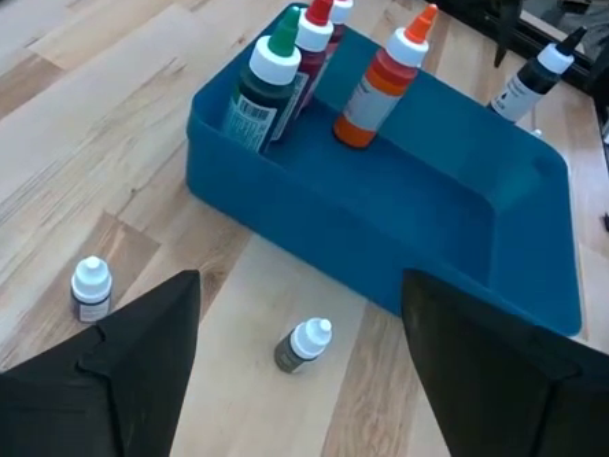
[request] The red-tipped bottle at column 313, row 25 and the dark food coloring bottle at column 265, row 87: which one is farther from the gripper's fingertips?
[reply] the red-tipped bottle
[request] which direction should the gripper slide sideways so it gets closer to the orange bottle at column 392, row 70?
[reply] right
